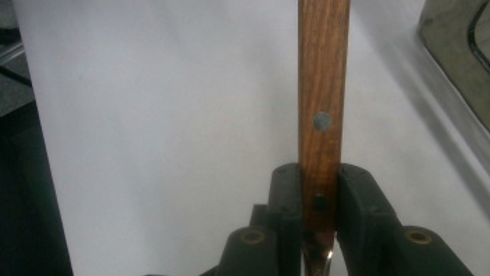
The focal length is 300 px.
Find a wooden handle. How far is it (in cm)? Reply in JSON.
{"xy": [327, 35], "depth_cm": 7.8}
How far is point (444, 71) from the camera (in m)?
0.160
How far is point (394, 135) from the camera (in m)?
0.159
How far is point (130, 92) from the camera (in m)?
0.192
